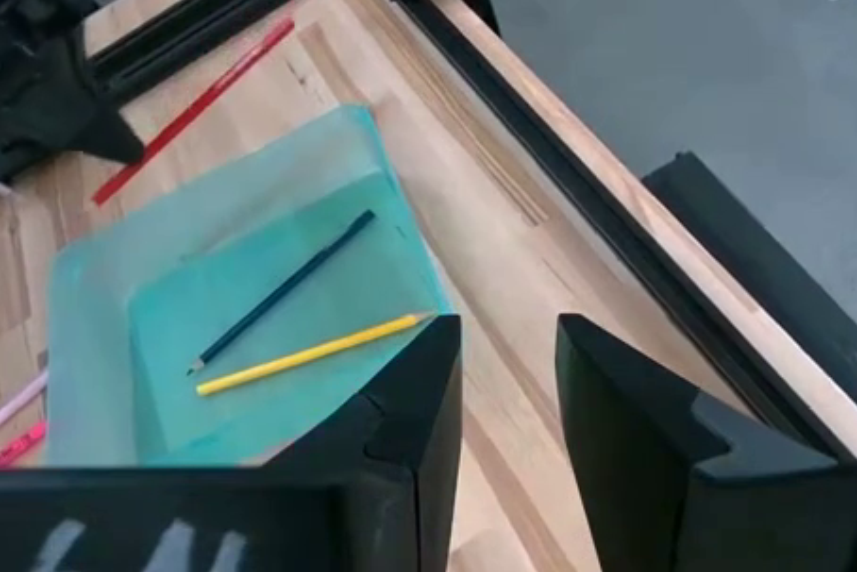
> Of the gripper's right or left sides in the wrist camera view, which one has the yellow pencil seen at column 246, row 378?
left
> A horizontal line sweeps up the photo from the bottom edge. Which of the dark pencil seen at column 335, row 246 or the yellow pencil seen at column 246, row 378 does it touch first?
the yellow pencil
